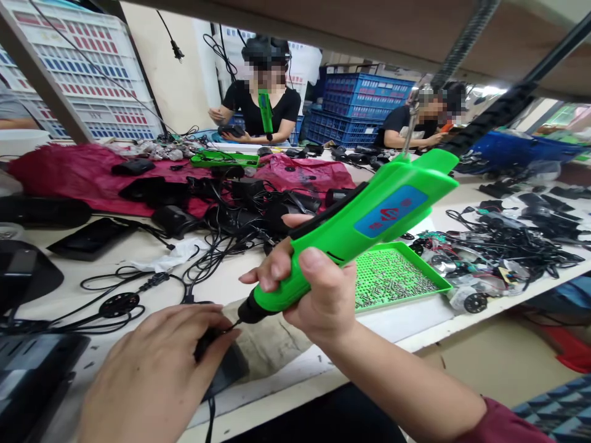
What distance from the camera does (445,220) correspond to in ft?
2.068

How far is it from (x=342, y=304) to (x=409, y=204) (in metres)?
0.091

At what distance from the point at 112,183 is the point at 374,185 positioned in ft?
2.411

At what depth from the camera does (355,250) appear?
117 mm

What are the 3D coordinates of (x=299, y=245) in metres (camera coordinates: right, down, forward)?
(0.003, 0.021, 0.129)

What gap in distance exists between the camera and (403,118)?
4.247 feet

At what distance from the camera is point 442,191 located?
0.305ft

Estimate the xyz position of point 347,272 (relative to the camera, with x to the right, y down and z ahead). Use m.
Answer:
(0.040, 0.052, 0.145)

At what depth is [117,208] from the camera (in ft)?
1.538

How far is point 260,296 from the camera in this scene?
0.483ft

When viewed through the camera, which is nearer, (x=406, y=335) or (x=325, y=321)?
(x=325, y=321)

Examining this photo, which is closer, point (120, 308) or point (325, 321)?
point (325, 321)

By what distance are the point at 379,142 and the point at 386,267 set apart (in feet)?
4.989

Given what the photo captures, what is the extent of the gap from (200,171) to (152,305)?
1.994ft

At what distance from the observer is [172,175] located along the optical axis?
0.661 metres

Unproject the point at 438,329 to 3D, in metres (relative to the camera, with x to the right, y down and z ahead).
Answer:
(0.231, 0.232, 0.302)

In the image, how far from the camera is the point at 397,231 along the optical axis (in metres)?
0.109

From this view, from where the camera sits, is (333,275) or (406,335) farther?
(406,335)

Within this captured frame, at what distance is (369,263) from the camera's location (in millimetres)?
402

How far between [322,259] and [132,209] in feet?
1.812

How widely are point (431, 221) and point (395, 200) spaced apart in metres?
0.652
